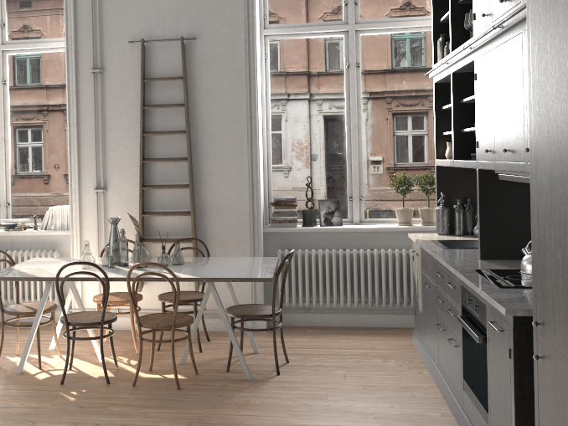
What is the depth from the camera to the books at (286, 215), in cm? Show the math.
Opposite edges: (271, 214), (298, 214)
True span across the view ≈ 26.2 cm
Span in pixels = 298 - 271 = 27 px
Focal length ≈ 740 px
Distance = focal length * true span / span in pixels = 740 * 26.2 / 27 = 718.1 cm
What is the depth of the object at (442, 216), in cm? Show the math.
Opposite edges: (442, 192), (442, 235)
True span across the view ≈ 36.0 cm
Span in pixels = 235 - 192 = 43 px
Distance = focal length * true span / span in pixels = 740 * 36.0 / 43 = 619.5 cm
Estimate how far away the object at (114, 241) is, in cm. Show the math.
Opposite edges: (114, 216), (115, 266)
True span across the view ≈ 41.1 cm
Span in pixels = sqrt((115 - 114)^2 + (266 - 216)^2) = 50 px
Distance = focal length * true span / span in pixels = 740 * 41.1 / 50 = 608.3 cm
